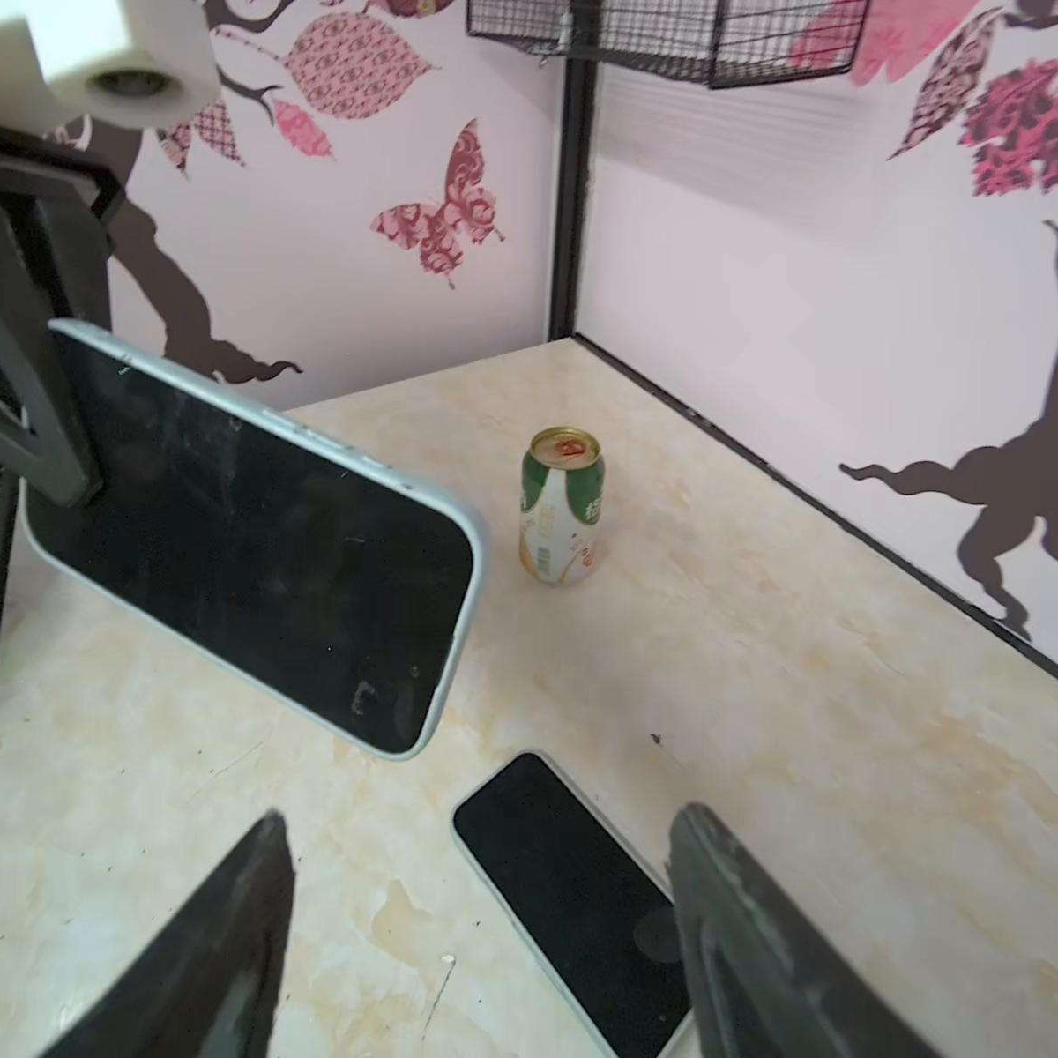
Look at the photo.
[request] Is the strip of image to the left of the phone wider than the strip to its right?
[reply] no
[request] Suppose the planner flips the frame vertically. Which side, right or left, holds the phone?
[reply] left
